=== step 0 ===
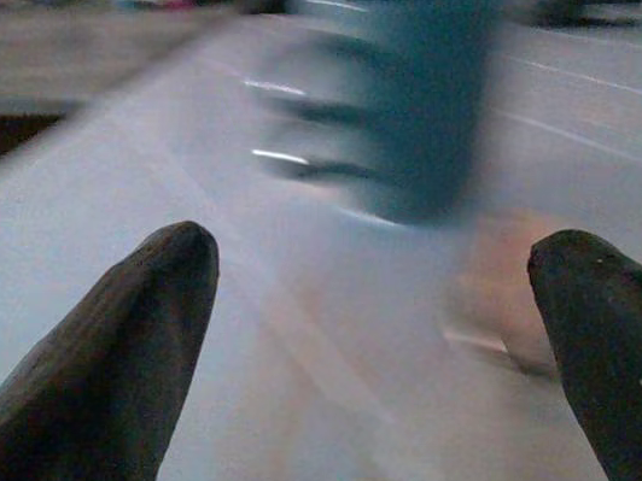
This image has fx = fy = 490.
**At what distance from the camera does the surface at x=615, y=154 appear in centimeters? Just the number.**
27.0

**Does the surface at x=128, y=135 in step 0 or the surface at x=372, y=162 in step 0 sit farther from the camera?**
surface at x=128, y=135 in step 0

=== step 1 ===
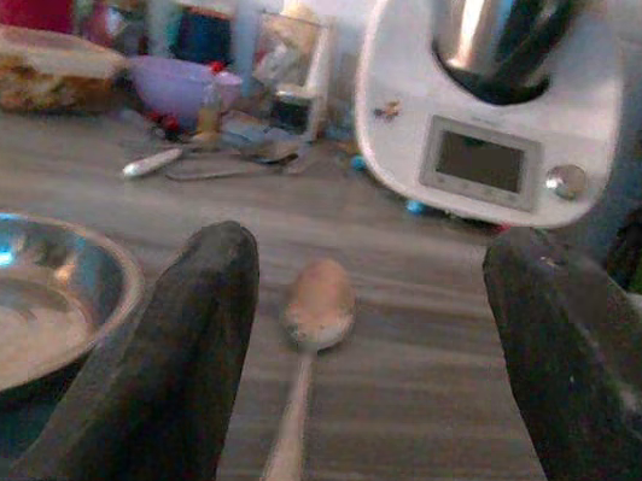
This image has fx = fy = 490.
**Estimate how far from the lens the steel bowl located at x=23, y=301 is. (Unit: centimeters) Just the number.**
24.6

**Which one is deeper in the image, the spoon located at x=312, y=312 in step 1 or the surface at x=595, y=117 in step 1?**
surface at x=595, y=117 in step 1

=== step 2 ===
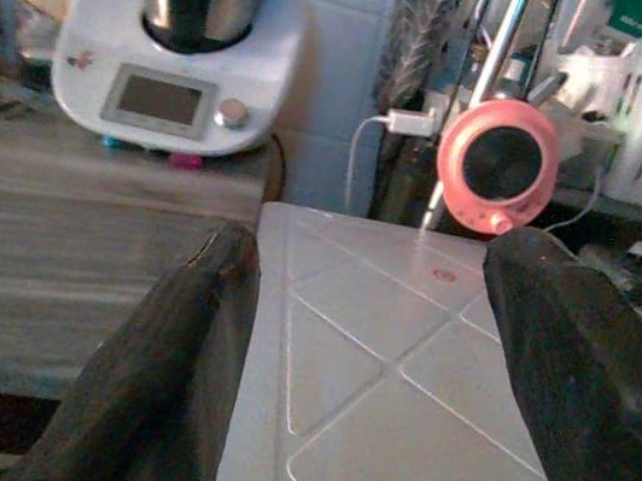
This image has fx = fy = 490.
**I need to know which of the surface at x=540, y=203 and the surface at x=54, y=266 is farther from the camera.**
surface at x=540, y=203

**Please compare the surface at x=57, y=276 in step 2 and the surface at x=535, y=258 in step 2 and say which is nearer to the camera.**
surface at x=535, y=258 in step 2

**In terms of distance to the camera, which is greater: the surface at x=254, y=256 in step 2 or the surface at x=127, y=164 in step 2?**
surface at x=127, y=164 in step 2

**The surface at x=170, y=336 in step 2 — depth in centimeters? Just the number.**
6.3

